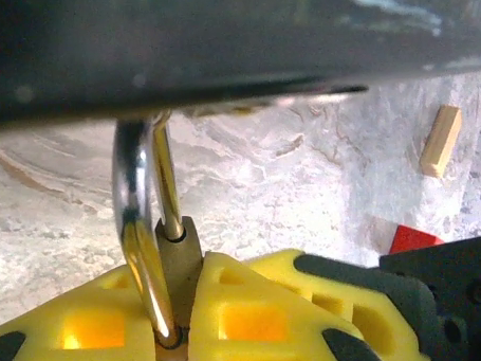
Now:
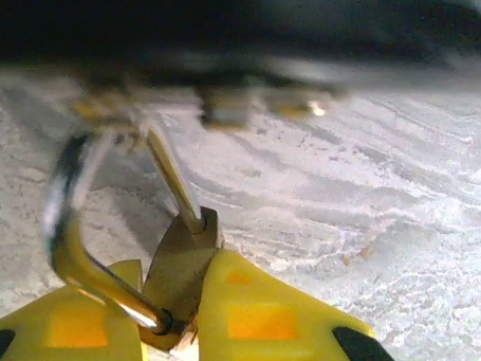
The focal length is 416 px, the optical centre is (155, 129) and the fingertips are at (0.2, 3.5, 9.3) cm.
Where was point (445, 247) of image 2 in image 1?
[236, 199]
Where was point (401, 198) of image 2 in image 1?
[209, 157]
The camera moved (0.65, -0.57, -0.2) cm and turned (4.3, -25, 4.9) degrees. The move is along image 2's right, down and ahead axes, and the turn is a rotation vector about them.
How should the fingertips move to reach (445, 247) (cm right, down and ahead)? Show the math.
Same point in image 1: (236, 199)
Lens distortion: small, but the parallax is too slight for a reliable depth
Estimated depth ≈ 15.0 cm
Right of the camera ≈ 10.6 cm
Down from the camera ≈ 4.3 cm
From the fingertips = (right, down, depth) − fingertips = (10.6, 4.3, 15.0) − (0.2, 3.5, 9.3) = (10.4, 0.8, 5.7) cm
Between the fingers? no
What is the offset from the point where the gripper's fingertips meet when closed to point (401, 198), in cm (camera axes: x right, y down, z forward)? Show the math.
Same point in image 1: (209, 157)
Lens distortion: small
Without the rotation = (209, 157) rotated by (-4.3, 25, -4.9) degrees = (425, 182)
Parallax in x = 425 − 401 = 24 px
Pixels from centre = 425 − 155 = 270 px
Depth = (focal length × move right − pixels from centre × move ahead) / parallax = (416 × 0.65 − 270 × (-0.2)) / 24 = (270.4 − (-54)) / 24 = 324.4 / 24 = 13.5 cm
Right of the camera = (x − centre x) × depth / focal length = (401 − 155) × 13.5 / 416 = 8.0 cm
Down from the camera = (y − centre y) × depth / focal length = (198 − 129) × 13.5 / 416 = 2.2 cm
From the fingertips = (right, down, depth) − fingertips = (8.0, 2.2, 13.5) − (0.2, 3.5, 9.3) = (7.8, -1.3, 4.2) cm
Between the fingers? no
